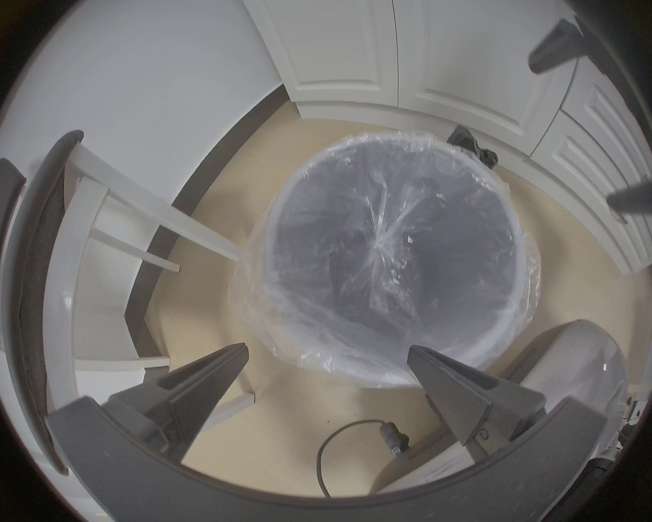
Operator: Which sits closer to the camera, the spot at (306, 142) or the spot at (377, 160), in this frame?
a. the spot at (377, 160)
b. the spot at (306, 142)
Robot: a
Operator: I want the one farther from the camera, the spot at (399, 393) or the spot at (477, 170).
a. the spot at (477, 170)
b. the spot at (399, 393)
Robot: b
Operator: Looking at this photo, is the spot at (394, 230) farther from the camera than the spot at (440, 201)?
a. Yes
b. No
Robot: a
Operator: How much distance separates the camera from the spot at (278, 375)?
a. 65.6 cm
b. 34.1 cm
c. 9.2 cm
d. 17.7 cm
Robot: b
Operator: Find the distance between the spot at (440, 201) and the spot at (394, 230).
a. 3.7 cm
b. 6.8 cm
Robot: b
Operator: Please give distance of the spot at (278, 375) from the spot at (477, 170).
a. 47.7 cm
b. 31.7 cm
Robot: a
